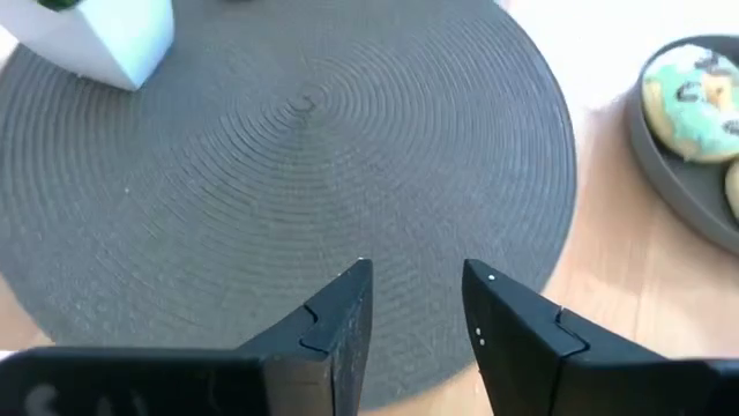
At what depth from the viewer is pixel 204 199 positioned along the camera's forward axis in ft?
0.712

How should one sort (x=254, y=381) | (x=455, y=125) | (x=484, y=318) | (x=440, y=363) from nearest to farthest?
(x=254, y=381) → (x=484, y=318) → (x=440, y=363) → (x=455, y=125)

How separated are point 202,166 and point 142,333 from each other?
3.85 inches

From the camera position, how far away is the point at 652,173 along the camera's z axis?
24.7cm

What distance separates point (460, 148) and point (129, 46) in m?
0.209

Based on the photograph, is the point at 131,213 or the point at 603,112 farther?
the point at 603,112

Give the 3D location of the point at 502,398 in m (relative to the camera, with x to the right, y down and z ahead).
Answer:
(0.029, 0.041, 0.081)

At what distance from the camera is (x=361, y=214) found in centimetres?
22.6

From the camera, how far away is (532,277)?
22.3 cm

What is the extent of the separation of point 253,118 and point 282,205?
6.6cm

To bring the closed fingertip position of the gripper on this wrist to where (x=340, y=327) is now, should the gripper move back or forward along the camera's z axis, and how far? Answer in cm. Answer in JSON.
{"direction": "back", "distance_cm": 4.1}

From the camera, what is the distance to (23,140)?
218mm

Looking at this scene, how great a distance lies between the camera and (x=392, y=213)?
0.229 metres

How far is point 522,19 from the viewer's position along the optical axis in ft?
1.057

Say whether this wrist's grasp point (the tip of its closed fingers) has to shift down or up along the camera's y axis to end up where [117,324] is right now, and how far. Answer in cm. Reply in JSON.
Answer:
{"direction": "down", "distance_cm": 3.7}

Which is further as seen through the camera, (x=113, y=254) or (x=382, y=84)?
(x=382, y=84)

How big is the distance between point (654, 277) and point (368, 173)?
7.60 inches

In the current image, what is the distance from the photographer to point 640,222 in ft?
0.824

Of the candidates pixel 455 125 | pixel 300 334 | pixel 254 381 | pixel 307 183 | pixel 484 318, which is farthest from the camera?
pixel 455 125

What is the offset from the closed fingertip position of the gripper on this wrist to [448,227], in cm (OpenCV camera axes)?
(3.6, -1.0, 12.0)

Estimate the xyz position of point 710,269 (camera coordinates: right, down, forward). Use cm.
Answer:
(22.2, 3.8, 24.3)

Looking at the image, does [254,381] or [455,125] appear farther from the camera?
[455,125]

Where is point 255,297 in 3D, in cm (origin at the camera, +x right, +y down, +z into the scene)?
(-6.2, 4.5, 19.9)

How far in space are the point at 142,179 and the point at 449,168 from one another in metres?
0.188

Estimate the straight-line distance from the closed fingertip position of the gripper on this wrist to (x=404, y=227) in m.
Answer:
0.117

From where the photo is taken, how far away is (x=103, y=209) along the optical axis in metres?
0.207

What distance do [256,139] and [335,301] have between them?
0.184 meters
